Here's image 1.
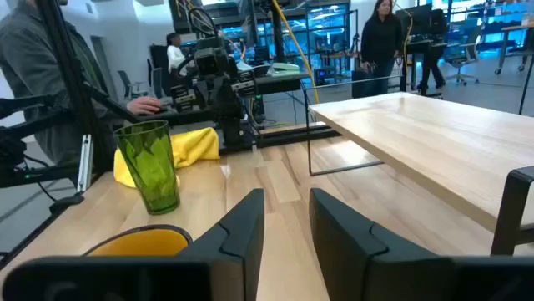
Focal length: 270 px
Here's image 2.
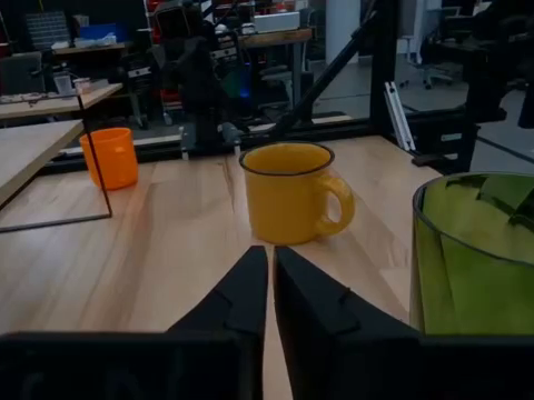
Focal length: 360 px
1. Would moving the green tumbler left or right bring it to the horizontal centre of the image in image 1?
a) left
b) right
b)
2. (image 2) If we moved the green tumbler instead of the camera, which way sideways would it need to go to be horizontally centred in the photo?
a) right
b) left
b)
